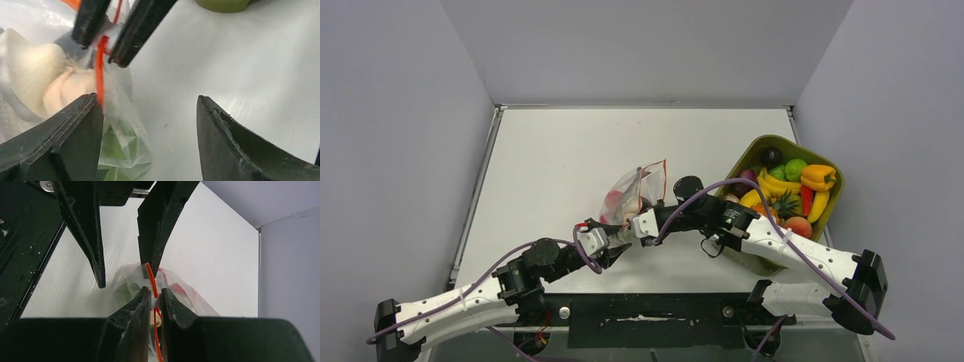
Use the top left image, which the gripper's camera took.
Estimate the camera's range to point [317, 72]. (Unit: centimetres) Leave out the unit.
37.9
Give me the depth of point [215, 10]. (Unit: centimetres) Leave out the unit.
44.0
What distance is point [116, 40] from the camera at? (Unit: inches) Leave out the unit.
5.5
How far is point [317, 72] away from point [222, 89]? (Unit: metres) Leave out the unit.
0.106
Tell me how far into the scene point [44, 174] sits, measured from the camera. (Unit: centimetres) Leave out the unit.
8.2
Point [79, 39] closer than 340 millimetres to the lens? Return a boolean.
true
